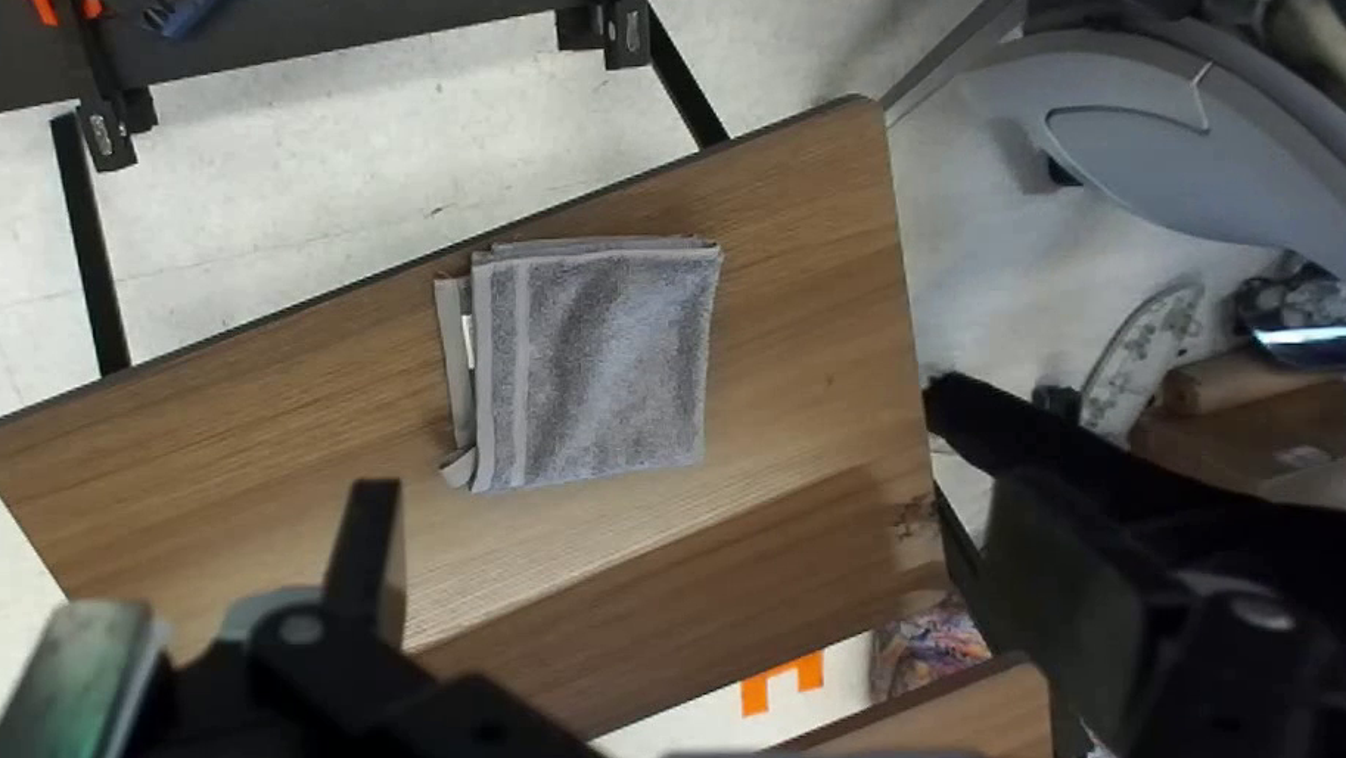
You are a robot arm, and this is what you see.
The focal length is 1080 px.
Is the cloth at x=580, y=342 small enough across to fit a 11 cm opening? Nope.
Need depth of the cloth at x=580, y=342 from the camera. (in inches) 29.7 in.
